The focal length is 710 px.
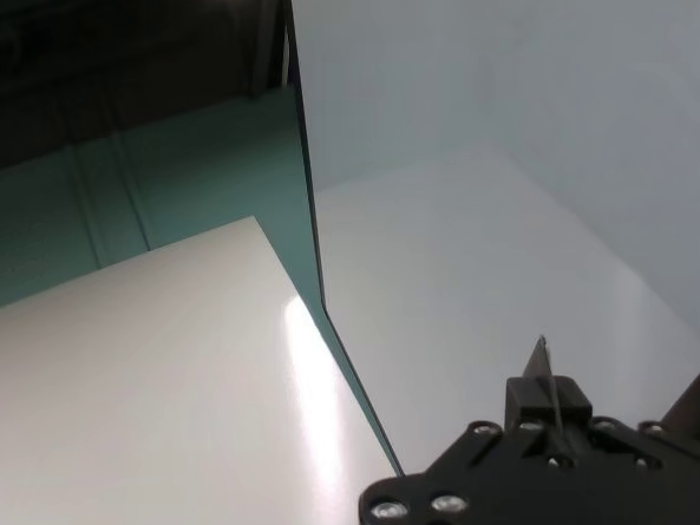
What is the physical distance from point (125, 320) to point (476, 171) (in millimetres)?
1487

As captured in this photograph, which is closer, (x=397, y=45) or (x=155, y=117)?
(x=397, y=45)

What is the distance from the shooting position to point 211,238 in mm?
1865

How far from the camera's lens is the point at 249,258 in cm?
180.6

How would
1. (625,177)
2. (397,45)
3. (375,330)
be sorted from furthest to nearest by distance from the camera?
(375,330) > (397,45) > (625,177)

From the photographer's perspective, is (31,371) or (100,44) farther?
(100,44)

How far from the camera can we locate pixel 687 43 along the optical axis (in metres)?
0.202

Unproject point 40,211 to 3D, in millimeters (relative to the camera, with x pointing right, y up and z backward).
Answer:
(-866, 142, -2037)

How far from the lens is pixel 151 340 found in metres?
1.653

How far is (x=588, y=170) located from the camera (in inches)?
10.25

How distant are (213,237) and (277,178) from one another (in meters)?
0.305

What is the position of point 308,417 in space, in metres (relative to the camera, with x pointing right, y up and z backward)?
(-0.086, -0.321, -1.479)

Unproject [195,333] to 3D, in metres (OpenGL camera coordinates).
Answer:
(-0.358, -0.164, -1.656)

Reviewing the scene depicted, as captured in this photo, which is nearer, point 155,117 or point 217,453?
point 217,453

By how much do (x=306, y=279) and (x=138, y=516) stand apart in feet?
2.324

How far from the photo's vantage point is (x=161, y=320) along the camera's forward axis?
1690 mm

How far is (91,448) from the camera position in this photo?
1.471 meters

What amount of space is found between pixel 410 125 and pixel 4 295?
171.9cm

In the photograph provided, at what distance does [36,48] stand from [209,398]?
1.293 meters

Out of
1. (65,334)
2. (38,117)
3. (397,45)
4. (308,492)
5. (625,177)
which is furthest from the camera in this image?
(38,117)

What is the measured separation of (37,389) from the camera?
158.6cm

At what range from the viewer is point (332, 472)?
1391 mm

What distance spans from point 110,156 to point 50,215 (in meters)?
0.260
